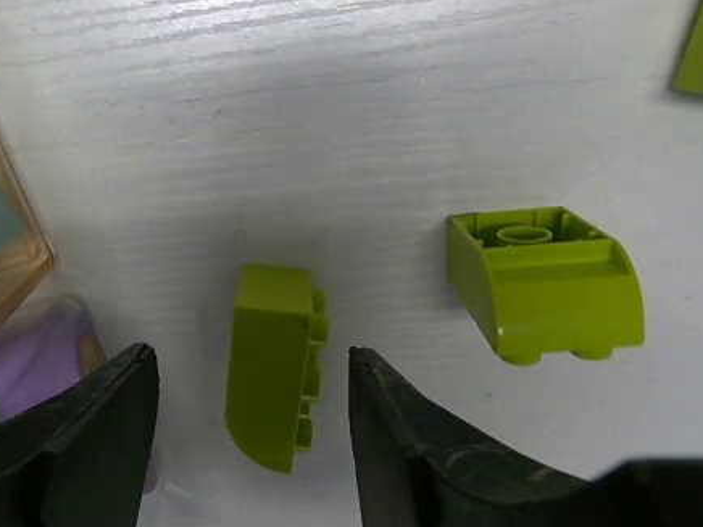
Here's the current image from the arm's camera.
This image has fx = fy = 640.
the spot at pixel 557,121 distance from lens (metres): 0.173
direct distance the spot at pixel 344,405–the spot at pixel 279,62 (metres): 0.102
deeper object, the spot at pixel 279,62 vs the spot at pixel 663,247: spot at pixel 663,247
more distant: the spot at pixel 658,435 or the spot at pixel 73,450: spot at pixel 658,435
